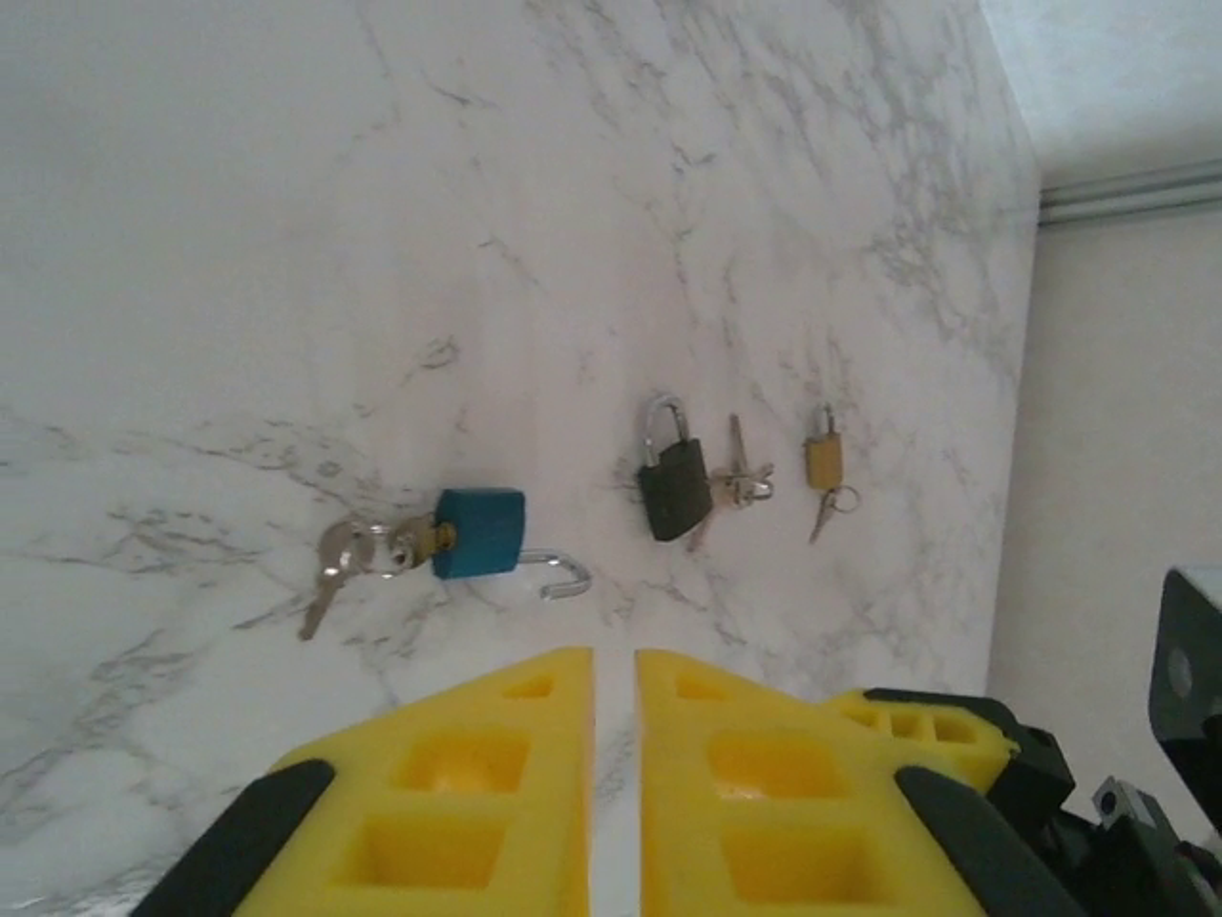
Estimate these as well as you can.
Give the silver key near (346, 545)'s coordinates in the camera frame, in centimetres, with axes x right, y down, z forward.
-6.5, 2.2, 18.6
